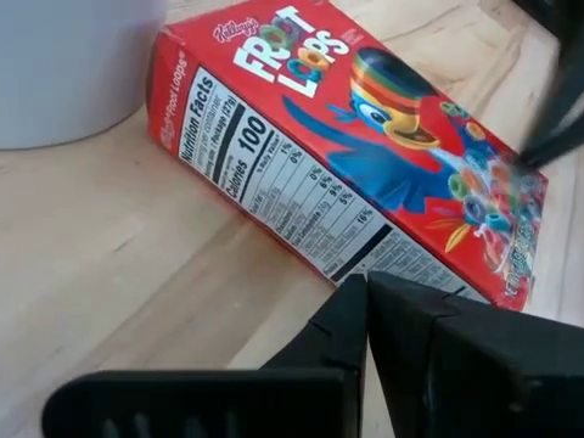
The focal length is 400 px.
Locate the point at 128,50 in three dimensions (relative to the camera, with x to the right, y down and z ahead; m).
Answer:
(-0.046, -0.047, 0.115)

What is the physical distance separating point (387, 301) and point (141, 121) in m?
0.102

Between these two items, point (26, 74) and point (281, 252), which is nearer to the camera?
point (26, 74)

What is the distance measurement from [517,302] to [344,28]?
0.110m

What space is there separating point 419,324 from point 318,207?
56mm

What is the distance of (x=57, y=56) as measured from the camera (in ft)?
0.333

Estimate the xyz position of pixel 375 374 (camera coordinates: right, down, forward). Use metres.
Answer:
(0.023, 0.043, 0.108)

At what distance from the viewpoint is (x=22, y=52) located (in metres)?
0.097

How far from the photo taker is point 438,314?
0.204ft

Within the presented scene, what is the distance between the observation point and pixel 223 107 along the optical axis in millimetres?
113

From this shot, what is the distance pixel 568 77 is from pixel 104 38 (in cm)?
14.0

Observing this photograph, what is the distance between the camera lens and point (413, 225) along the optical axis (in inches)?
4.10

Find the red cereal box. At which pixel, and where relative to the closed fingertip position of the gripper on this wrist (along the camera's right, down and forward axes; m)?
(343, 170), offset (-0.006, -0.033, -0.002)

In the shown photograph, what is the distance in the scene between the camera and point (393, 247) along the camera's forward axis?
0.108m

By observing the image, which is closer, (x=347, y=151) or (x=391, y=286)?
(x=391, y=286)

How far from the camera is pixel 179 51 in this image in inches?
4.43

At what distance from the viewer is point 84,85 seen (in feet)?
0.367
